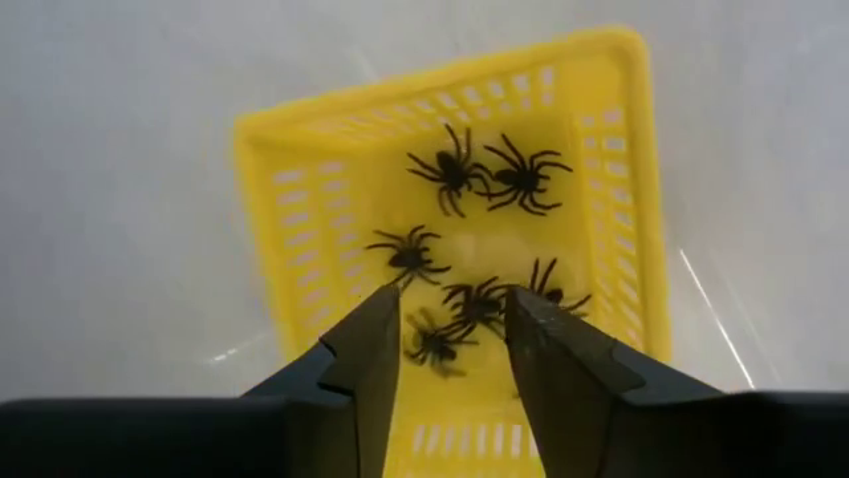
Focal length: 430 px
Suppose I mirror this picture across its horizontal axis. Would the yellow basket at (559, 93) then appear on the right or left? right
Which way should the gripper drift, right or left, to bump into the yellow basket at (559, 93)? right
